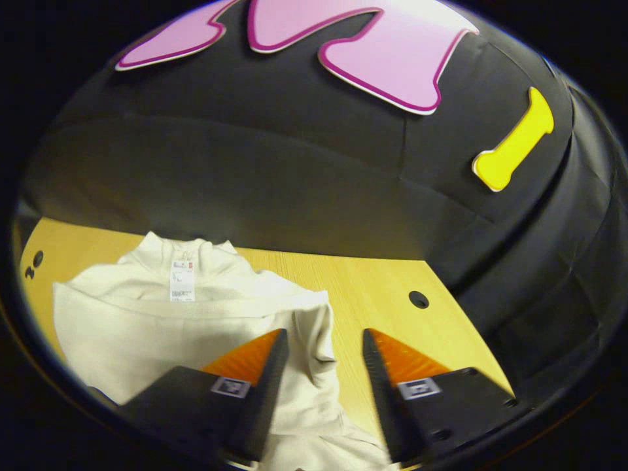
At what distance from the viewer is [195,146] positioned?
16.7cm

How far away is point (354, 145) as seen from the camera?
0.197 metres

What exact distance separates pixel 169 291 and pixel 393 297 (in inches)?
15.15

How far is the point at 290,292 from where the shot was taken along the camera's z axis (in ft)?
0.988

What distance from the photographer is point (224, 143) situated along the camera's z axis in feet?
0.566

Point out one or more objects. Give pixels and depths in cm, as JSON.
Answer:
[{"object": "white garment", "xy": [171, 320], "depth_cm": 20.9}, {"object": "wooden table", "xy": [381, 294], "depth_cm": 36.2}]

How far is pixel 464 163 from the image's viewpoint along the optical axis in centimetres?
22.6

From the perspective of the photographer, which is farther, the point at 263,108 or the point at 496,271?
the point at 496,271

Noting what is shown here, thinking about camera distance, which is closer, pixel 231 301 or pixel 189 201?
pixel 189 201

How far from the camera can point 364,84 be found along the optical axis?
13.6 cm

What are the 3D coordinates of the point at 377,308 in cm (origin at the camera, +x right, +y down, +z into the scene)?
(11.0, 14.4, 33.3)

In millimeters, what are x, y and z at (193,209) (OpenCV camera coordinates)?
(-159, -40, 241)

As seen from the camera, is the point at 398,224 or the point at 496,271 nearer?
the point at 398,224

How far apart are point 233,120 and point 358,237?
27.0 cm

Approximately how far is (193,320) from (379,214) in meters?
0.313

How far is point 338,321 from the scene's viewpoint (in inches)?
11.51

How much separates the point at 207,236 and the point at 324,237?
0.611 ft

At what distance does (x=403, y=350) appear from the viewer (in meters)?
0.093
